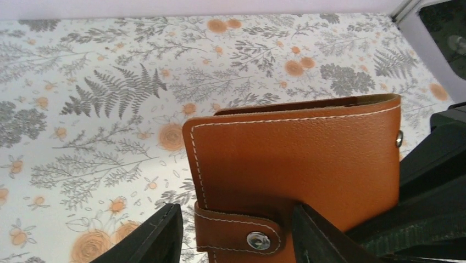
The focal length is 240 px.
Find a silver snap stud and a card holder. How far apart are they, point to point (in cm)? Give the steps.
Silver snap stud: pixel (258, 239), depth ≈ 9.9 cm
Card holder: pixel (278, 155), depth ≈ 8.8 cm
Difference across the image ≈ 3.7 cm
Depth difference = 9.9 - 8.8 = 1.1 cm
Distance = √(difference across the image² + depth difference²) = √(3.7² + 1.1²) = 3.9 cm
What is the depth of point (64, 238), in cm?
27.4
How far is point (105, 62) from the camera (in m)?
0.392
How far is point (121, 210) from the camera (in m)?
0.301
